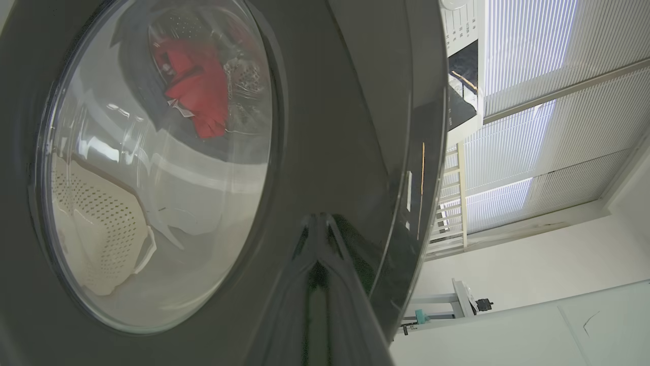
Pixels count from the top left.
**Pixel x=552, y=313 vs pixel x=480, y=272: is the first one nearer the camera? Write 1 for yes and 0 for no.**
1

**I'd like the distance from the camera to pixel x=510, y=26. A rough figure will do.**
about 101 cm

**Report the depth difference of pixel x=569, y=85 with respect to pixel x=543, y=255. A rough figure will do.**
about -56 cm

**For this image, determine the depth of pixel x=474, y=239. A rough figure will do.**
about 214 cm

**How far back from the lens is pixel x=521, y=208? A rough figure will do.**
about 197 cm

